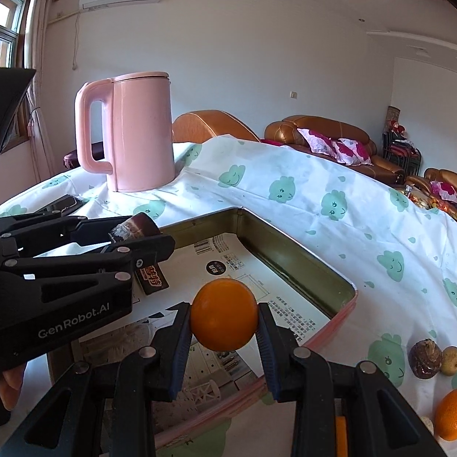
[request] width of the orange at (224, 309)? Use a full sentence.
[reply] The real width of the orange at (224, 309) is roughly 1.3 inches.
